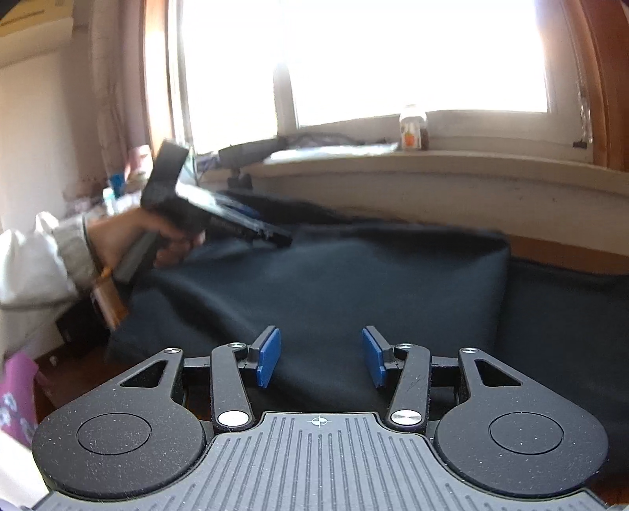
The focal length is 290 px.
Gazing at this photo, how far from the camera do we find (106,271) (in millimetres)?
312

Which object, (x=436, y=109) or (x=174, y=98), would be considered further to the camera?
(x=174, y=98)

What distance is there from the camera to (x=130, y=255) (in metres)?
0.312

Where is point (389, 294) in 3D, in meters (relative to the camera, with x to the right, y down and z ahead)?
(0.046, 0.018, 0.190)

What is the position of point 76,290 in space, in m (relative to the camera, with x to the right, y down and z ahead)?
(-0.328, 0.032, 0.291)

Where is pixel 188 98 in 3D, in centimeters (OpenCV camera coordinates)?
(-56.5, -72.2, 100.7)

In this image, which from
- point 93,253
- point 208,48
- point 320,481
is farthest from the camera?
point 208,48

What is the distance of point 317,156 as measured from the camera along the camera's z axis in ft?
1.599

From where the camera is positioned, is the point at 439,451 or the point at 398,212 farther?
the point at 398,212

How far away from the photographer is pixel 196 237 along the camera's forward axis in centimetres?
32.5

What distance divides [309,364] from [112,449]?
11.0 cm

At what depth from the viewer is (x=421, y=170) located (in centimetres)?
37.1

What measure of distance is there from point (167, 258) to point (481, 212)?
1.402ft

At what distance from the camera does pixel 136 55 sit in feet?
3.005

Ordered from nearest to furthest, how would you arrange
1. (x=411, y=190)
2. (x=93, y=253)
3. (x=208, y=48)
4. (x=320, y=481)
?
1. (x=320, y=481)
2. (x=93, y=253)
3. (x=411, y=190)
4. (x=208, y=48)

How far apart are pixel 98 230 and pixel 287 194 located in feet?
1.278

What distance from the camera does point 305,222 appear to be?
1.212 ft

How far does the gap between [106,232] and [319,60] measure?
1.901 ft

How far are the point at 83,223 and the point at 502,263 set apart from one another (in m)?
0.470

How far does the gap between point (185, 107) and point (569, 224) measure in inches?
52.64

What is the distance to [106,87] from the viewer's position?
1077 mm

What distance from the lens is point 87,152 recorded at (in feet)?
3.778
